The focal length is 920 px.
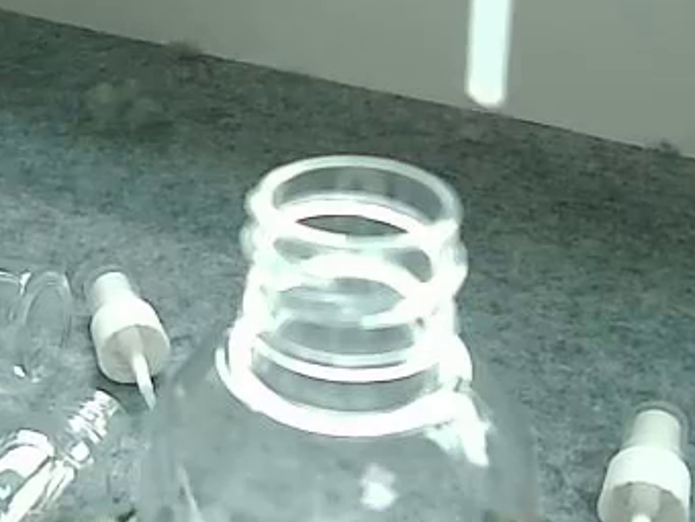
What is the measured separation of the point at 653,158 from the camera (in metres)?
0.438

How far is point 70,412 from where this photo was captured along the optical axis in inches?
11.01

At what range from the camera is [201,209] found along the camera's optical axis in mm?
378

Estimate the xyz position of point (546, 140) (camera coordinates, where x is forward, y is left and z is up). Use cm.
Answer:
(44.5, -9.2, 5.5)

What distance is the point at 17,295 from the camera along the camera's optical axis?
32.3 cm

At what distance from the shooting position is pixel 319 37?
1.562 ft

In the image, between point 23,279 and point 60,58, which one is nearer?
point 23,279

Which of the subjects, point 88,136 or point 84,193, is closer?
point 84,193

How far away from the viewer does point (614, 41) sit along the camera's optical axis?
1.414 ft

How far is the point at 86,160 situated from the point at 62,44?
12.8 centimetres

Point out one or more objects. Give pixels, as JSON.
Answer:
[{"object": "upright bottle", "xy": [332, 473]}]

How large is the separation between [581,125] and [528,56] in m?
0.042

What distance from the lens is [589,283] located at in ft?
1.169

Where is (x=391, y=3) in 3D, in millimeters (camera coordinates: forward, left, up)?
(455, -20, 122)

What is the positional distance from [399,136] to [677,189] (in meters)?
0.124

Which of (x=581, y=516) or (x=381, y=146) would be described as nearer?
(x=581, y=516)

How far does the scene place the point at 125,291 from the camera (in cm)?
30.3

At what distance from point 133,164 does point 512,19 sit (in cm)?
18.5
